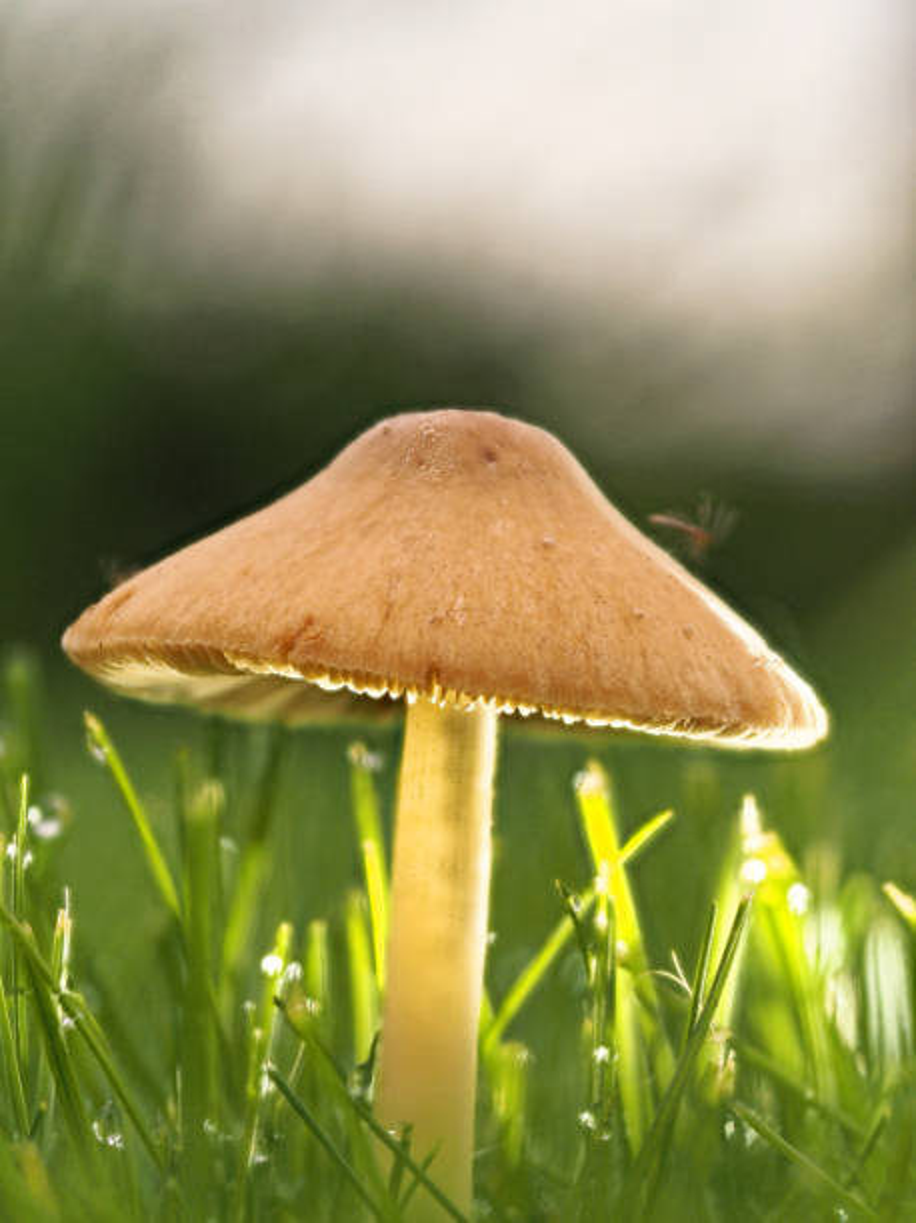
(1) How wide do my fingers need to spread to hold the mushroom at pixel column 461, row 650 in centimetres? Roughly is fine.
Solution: 4 centimetres
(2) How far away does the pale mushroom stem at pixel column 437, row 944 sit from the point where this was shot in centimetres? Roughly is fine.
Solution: 10 centimetres
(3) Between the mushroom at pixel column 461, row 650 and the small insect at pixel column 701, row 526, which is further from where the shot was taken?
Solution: The small insect
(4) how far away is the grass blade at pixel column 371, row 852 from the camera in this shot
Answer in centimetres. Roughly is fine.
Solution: 11 centimetres
